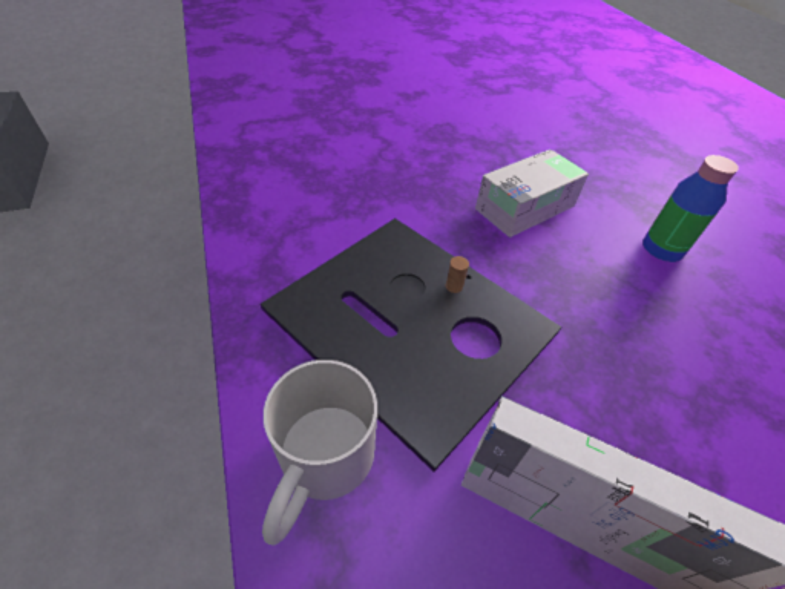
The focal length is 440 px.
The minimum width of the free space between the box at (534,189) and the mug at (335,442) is 28 centimeters.
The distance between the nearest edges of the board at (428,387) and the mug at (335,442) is 1 centimeter.
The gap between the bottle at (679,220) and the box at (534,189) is 9 centimeters.
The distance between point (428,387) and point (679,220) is 33 centimeters.
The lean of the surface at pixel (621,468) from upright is 90°.
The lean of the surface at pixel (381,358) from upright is 90°.
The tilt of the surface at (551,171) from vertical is 90°.
